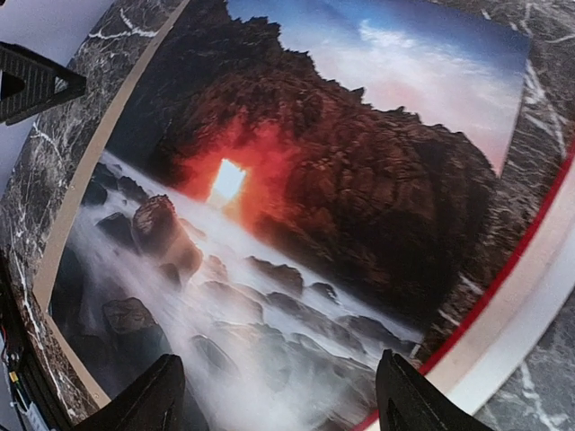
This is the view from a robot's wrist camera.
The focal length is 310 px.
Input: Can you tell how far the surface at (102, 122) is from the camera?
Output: ~26.9 centimetres
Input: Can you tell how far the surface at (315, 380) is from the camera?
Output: ~15.6 centimetres
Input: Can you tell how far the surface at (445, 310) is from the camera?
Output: ~14.2 centimetres
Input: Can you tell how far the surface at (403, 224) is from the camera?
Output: ~15.4 centimetres
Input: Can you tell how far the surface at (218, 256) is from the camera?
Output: ~19.1 centimetres
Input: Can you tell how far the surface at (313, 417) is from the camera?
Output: ~15.2 centimetres
